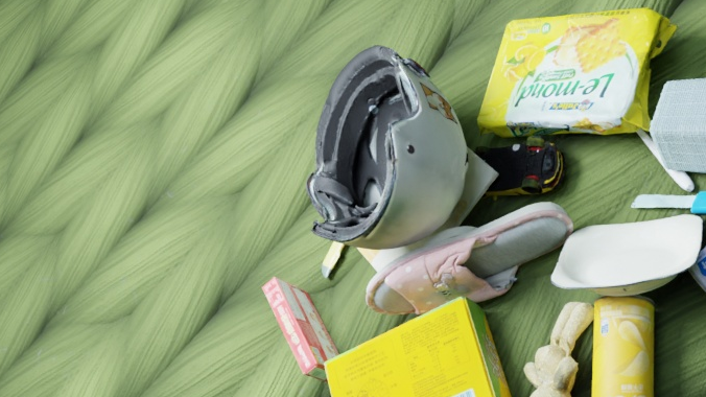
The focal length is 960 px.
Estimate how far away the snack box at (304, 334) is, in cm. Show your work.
Opposite edges: (276, 277), (326, 379)
True size ≈ 15.1 cm
Size in the image = √((326 - 276)² + (379 - 277)²) = 114 px
Distance from the camera = focal length · true size / size in the image = 960 · 15.1 / 114 = 127.2 cm
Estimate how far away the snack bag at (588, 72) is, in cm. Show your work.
Opposite edges: (480, 129), (674, 26)
True size ≈ 27.6 cm
Size in the image = √((674 - 480)² + (129 - 26)²) = 220 px
Distance from the camera = focal length · true size / size in the image = 960 · 27.6 / 220 = 120.4 cm
